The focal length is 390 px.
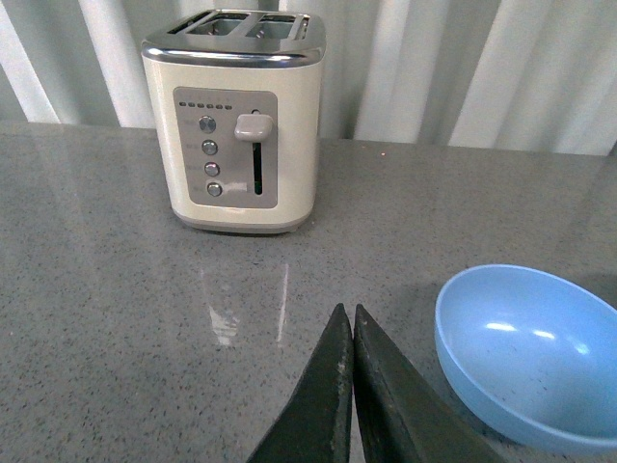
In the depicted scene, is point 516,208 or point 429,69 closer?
point 516,208

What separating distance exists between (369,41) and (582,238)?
1.252 feet

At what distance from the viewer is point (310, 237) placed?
16.33 inches

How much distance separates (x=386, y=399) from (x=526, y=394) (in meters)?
0.257

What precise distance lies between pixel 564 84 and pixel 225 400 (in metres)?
0.654

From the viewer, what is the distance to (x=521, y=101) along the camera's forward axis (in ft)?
1.978

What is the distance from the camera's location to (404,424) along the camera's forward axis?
0.062 metres

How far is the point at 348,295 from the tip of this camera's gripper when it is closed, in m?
0.246

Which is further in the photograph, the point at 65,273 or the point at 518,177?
the point at 518,177

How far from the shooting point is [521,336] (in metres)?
0.296

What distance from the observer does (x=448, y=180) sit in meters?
0.542

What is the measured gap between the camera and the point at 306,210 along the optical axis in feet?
1.298

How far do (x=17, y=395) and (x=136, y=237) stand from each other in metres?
0.183

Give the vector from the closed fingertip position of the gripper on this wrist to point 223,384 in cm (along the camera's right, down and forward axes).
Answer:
(-6.8, 8.1, 16.6)

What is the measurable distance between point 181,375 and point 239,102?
212mm

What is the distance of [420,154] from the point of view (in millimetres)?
618

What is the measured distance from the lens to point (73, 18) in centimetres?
56.3

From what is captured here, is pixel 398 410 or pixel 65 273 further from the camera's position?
pixel 65 273

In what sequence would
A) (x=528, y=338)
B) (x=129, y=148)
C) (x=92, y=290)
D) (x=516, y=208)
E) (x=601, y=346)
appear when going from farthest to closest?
1. (x=129, y=148)
2. (x=516, y=208)
3. (x=92, y=290)
4. (x=528, y=338)
5. (x=601, y=346)

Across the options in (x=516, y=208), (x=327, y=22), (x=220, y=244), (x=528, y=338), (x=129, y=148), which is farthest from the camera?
(x=129, y=148)

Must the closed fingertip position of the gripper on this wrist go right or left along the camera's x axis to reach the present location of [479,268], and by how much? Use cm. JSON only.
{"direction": "right", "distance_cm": 12.0}

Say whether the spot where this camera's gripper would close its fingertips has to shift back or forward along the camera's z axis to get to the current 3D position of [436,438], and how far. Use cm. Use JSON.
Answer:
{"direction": "back", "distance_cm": 4.2}

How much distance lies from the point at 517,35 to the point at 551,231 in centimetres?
28.5

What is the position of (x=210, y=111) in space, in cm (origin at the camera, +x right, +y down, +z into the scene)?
(-8.0, -10.3, 31.4)

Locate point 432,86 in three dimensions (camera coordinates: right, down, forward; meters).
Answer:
(0.191, -0.232, 0.589)

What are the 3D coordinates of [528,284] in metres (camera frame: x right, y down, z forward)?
(0.169, 0.036, 0.293)

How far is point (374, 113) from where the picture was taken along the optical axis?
0.608 meters
